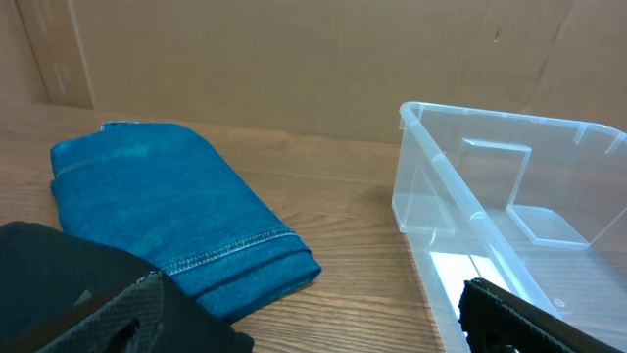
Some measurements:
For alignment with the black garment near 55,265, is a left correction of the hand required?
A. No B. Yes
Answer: B.
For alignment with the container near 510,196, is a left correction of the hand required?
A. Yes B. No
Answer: B.
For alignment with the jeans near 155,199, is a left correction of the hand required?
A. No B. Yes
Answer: B.
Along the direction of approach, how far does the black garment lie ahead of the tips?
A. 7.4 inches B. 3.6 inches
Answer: B.
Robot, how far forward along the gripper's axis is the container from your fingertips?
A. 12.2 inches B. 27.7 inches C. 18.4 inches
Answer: A.
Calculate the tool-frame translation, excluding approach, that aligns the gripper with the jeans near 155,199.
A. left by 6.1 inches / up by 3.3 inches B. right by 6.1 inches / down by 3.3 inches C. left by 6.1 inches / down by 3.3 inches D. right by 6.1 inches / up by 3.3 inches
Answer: C.
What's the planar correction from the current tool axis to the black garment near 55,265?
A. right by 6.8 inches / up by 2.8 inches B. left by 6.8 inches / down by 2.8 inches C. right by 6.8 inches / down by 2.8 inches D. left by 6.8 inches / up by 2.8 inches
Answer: B.
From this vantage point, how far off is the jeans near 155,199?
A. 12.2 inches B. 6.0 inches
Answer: A.
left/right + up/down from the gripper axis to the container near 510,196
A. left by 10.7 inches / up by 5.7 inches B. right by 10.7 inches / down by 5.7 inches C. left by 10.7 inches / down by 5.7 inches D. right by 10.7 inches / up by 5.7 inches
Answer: B.
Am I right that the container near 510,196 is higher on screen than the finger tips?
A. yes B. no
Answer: A.
